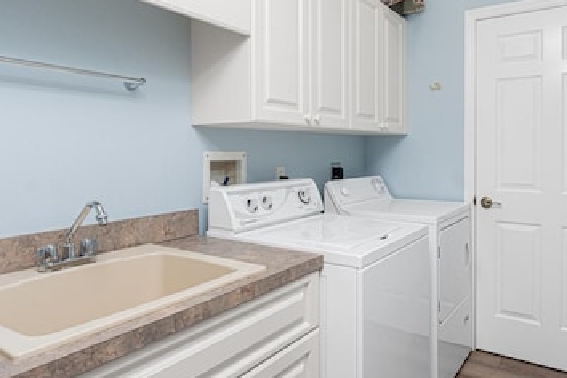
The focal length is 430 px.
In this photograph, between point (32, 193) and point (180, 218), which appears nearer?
point (32, 193)

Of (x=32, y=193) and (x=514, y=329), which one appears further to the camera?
(x=514, y=329)

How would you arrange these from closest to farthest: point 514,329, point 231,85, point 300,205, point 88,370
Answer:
point 88,370
point 231,85
point 300,205
point 514,329

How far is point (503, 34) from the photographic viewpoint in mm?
2477

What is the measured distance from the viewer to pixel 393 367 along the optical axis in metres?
1.70

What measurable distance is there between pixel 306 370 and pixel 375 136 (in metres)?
2.01

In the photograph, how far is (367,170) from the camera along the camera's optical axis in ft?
10.6

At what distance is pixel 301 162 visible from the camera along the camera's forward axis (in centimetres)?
259

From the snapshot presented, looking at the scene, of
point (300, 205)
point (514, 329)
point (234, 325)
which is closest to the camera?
point (234, 325)

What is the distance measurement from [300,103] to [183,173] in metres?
0.60

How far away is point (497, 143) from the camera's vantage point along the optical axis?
2.59 metres

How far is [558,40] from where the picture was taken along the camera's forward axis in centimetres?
231

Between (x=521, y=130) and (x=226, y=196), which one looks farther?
(x=521, y=130)

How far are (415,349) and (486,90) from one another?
1.65 m

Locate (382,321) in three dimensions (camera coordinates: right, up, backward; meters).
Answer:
(0.37, -0.47, -1.61)

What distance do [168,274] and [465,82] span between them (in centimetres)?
215

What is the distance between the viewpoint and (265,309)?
4.34 feet

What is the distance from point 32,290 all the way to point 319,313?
884mm

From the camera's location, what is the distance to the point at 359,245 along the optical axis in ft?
5.19

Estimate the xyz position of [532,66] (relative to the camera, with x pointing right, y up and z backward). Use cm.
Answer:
(152, 75, -241)

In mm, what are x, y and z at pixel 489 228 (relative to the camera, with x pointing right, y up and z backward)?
(1317, -239, -2669)

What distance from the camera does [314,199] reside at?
229cm

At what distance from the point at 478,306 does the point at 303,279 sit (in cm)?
179
